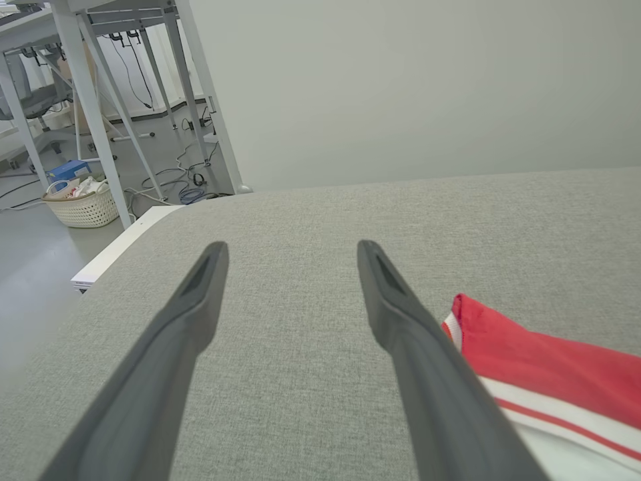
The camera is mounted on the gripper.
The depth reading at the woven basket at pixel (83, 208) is 123cm.
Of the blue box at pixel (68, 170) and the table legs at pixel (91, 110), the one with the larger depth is the blue box.
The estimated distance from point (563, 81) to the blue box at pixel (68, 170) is 180cm.
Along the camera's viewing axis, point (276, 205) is 43cm out.
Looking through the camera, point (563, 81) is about 53cm away.
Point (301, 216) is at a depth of 39cm.
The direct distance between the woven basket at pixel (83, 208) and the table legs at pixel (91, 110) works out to 50cm.
